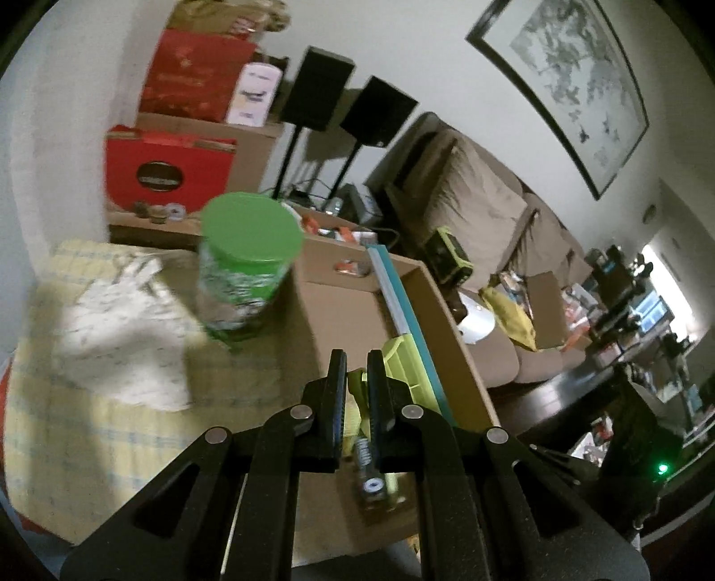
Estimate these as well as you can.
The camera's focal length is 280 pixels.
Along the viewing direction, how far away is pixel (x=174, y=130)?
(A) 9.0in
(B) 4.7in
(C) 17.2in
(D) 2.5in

C

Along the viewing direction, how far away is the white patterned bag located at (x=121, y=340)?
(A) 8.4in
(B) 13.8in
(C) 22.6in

A

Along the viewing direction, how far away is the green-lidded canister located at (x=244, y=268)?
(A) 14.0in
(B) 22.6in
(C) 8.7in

C

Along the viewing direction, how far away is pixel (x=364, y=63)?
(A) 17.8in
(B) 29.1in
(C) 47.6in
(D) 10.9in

B

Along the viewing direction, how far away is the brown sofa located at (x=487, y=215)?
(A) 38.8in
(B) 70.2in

A

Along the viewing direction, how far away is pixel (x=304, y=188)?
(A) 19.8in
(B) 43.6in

B

